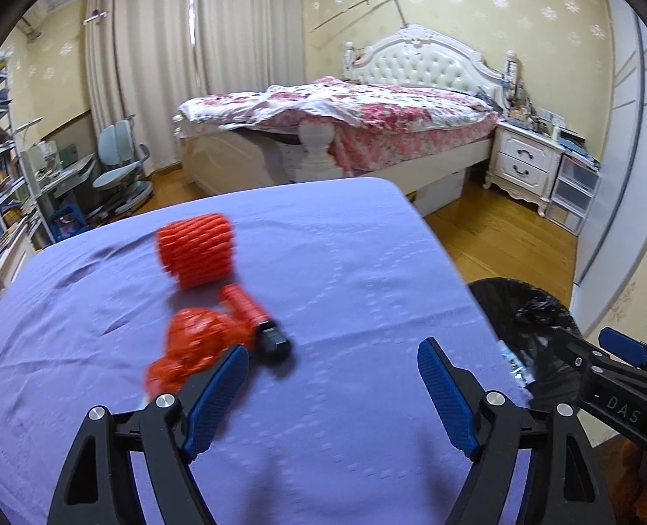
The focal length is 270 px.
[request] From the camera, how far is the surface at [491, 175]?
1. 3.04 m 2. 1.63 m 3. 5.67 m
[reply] 2.
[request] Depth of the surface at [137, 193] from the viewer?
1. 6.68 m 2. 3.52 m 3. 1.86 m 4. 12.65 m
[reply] 3.
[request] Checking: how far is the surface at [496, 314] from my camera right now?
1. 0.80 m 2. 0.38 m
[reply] 2.
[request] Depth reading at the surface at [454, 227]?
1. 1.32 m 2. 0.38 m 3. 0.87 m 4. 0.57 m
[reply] 1.
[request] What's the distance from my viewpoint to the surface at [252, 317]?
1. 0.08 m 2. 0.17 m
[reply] 2.
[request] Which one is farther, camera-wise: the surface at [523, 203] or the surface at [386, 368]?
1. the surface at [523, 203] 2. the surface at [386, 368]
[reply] 1.
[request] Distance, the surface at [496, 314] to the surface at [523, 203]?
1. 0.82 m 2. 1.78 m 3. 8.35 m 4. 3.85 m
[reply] 2.
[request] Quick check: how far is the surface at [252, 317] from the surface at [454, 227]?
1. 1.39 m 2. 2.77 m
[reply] 1.
